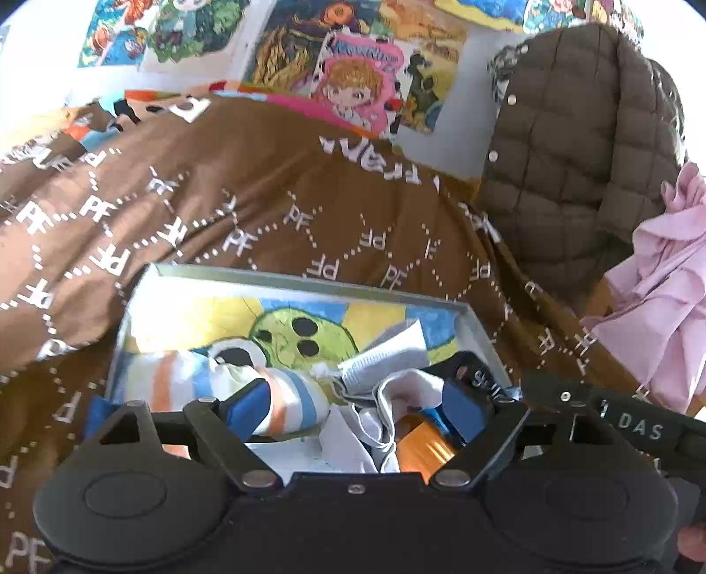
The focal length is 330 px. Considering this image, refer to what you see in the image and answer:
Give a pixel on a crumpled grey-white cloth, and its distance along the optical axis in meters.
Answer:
(396, 394), 0.223 meters

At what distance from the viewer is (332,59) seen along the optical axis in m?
0.68

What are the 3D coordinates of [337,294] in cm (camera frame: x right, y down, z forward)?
(-2.0, -1.0, 34.4)

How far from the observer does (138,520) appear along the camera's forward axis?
0.130ft

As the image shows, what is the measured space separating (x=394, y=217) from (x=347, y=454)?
1.055 ft

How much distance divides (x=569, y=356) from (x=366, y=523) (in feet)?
1.33

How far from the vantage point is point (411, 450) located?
20.2 cm

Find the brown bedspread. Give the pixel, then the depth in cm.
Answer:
(264, 198), 36.0 cm

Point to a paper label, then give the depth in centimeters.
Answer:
(388, 353), 25.7 centimeters

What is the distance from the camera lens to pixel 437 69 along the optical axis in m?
0.73

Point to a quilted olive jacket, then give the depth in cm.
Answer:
(573, 145), 48.2 cm

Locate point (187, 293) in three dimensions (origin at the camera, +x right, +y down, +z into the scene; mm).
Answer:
(-161, -10, 284)

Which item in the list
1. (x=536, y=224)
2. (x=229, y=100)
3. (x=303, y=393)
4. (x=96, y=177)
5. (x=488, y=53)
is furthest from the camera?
(x=488, y=53)

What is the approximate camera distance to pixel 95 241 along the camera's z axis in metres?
0.23

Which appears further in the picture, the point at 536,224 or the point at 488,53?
the point at 488,53

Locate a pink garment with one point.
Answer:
(662,287)

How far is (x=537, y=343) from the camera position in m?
0.38

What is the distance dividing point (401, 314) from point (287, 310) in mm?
127

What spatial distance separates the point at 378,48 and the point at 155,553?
3.150ft

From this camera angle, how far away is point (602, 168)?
0.45 m

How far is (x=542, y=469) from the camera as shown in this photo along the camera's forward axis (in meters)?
0.06

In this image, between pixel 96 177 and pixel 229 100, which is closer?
pixel 96 177

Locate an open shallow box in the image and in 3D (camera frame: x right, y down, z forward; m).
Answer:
(476, 328), at (0.142, 0.029, 0.375)
